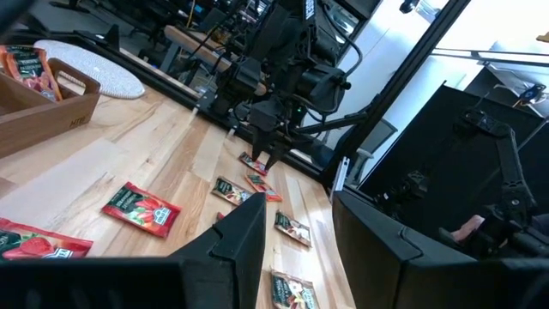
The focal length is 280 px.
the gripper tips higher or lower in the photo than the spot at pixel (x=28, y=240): higher
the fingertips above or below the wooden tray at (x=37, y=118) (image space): below
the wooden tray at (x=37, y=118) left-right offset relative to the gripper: 0.271 m to the left
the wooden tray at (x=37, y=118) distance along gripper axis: 0.198 m
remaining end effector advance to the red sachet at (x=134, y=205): 0.190 m
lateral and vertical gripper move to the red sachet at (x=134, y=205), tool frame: 0.178 m to the left; 0.109 m down
